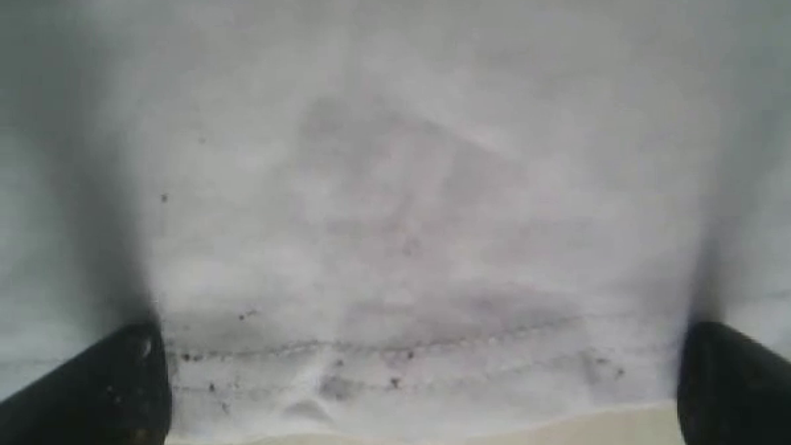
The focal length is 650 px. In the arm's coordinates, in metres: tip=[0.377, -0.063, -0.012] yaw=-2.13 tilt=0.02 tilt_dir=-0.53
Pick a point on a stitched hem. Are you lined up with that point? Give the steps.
Stitched hem: at (398, 362)
Where the gripper would land: (429, 368)
Error right in the picture ≈ -0.006 m
Error up in the picture ≈ 0.001 m
Picture right, in the arm's axes = (cos(yaw), sin(yaw)) = (cos(-2.13), sin(-2.13)) = (-0.531, -0.848)
Picture up, in the arm's axes = (-sin(yaw), cos(yaw)) = (0.848, -0.531)
Move = error right × picture right + error up × picture up = -0.006 × (-0.531, -0.848) + 0.001 × (0.848, -0.531) = (0.004, 0.005) m
Goal = tip + move = (0.377, -0.063) + (0.004, 0.005) = (0.381, -0.058) m
Distance to move = √(0.004² + 0.005²) = 0.006 m
Lined up (within 0.02 m)? 0.006 < 0.02, so yes
